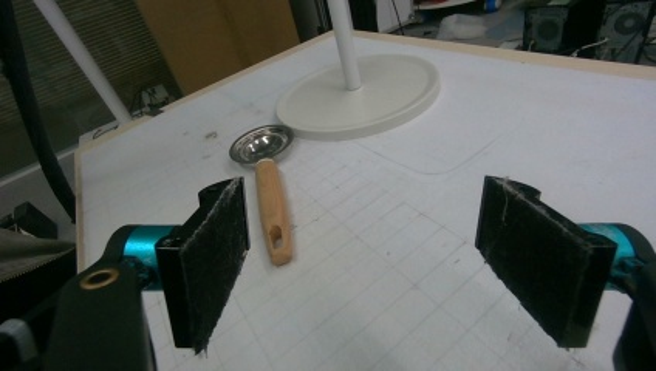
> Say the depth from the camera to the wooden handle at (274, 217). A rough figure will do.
I'd say 26 centimeters.
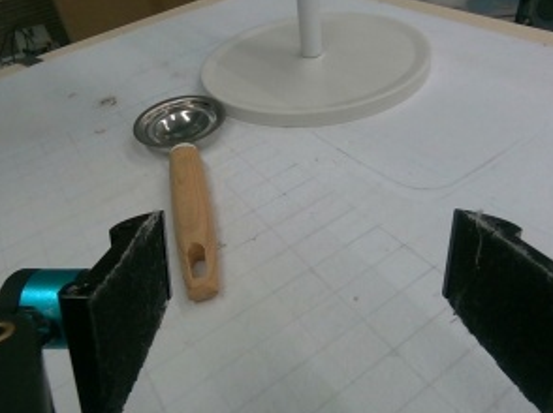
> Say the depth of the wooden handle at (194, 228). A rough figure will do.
I'd say 23 centimeters.
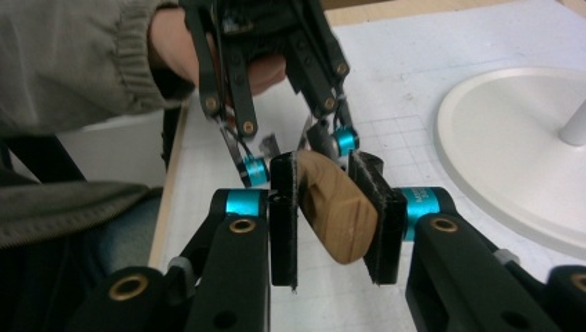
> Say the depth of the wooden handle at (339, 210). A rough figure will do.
I'd say 8 centimeters.
